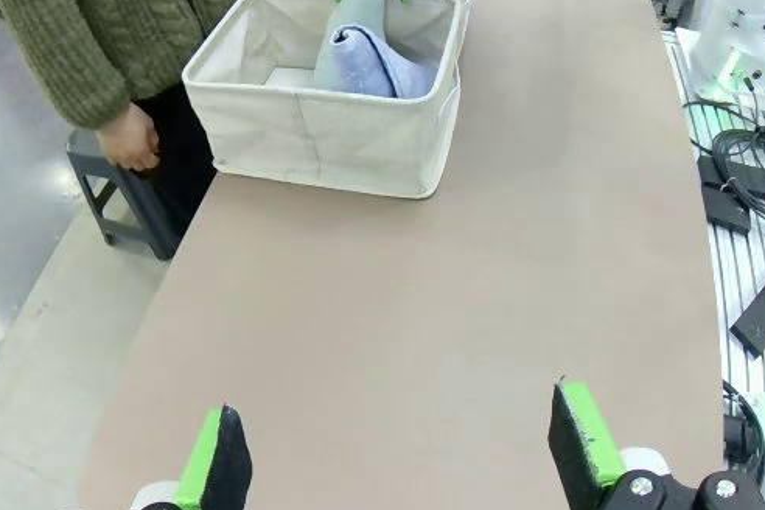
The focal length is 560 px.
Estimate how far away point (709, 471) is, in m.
0.41
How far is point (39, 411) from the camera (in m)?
1.45
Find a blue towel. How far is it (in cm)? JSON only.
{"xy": [369, 67], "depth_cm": 52.5}
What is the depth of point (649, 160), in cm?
62.2
